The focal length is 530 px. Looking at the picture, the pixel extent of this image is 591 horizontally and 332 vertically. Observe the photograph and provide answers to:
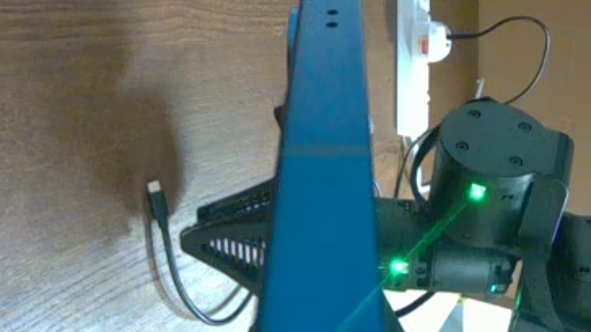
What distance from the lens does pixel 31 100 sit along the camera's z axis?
0.292m

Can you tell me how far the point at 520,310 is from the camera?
0.944 feet

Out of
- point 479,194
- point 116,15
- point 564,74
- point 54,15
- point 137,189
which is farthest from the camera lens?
point 564,74

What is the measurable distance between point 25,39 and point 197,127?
13.8 centimetres

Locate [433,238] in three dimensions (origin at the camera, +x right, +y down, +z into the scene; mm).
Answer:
(80, 41, 303)

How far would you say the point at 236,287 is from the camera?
17.79 inches

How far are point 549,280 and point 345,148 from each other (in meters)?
0.251

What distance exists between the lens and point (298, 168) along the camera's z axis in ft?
0.293

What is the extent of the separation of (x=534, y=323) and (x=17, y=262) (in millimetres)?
278

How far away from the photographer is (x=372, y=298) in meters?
0.073

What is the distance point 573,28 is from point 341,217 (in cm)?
99.7

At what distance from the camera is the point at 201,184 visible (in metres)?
0.405

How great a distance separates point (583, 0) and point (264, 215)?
83.5 cm

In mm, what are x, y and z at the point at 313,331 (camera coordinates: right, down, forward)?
(2, 21, 69)

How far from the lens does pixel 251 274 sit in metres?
0.344

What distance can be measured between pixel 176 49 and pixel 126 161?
3.36 inches

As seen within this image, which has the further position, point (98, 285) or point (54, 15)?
point (98, 285)

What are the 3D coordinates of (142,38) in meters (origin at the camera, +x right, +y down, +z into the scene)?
(-0.099, -0.083, 0.346)

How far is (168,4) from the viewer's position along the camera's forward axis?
0.360m

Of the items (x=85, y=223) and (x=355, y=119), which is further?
(x=85, y=223)

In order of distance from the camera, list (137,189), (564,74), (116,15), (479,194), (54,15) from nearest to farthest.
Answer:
1. (479,194)
2. (54,15)
3. (116,15)
4. (137,189)
5. (564,74)

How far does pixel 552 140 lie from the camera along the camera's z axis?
0.261 m
